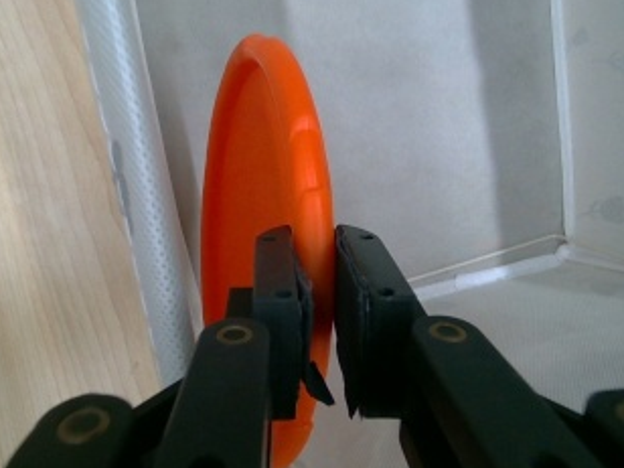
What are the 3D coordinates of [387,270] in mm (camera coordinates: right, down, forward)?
(15, 7, 88)

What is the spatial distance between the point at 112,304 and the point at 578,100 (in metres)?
0.327

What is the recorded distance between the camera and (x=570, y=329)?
0.839ft

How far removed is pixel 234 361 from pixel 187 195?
0.688ft

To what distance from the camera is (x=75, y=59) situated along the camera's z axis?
9.11 inches

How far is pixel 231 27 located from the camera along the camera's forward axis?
0.251 m

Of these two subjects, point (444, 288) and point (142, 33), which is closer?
point (142, 33)

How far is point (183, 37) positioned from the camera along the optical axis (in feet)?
0.804

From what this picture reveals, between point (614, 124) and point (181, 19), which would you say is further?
point (614, 124)

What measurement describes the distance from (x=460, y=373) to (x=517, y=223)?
282mm

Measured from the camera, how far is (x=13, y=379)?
249 millimetres

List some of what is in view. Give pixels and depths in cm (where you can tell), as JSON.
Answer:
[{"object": "bin", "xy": [438, 110], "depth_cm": 29.1}, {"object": "orange plate", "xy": [262, 140]}]

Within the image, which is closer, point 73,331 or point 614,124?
point 73,331

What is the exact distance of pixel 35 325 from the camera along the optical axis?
0.810 ft

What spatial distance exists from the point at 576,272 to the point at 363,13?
219 mm

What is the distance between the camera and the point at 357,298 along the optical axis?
81 millimetres

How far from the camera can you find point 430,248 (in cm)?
30.4

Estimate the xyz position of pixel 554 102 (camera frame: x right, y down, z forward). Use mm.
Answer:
(163, -89, 310)
